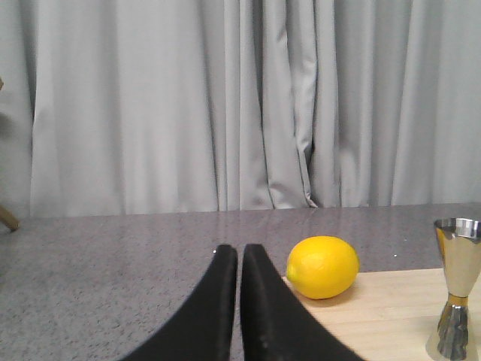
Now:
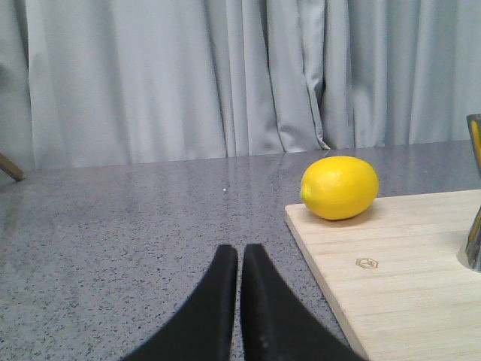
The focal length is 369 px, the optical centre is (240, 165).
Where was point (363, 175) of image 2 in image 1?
[345, 259]
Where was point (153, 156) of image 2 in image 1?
[147, 206]
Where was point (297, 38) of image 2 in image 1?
[289, 105]
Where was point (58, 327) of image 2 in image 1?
out of view
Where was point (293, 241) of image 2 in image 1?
hidden
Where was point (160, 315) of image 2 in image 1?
out of view
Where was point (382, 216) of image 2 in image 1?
[362, 295]
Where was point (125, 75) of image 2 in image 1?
[124, 130]
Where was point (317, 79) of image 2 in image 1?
[307, 142]
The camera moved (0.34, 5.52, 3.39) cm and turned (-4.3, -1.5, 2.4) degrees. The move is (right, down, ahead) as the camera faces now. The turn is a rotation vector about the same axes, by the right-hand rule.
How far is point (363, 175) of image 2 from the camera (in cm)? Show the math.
Match in image 1: (345, 259)
Lens distortion: small
Without the rotation = (345, 259) rotated by (4.3, 1.5, -2.4) degrees = (357, 226)
Disparity in y = 226 - 175 = 51 px
Pixels from centre = 226 - 165 = 61 px
Depth = (focal length · move down - pixels from centre · move ahead) / disparity = (369 · 5.52 - 61 · 3.39) / 51 = (2036.88 - 206.79) / 51 = 1830.09 / 51 = 35.9 cm
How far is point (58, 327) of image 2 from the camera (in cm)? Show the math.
Match in image 1: out of view, so can't triangulate
Depth by eye ≈ 27.8 cm
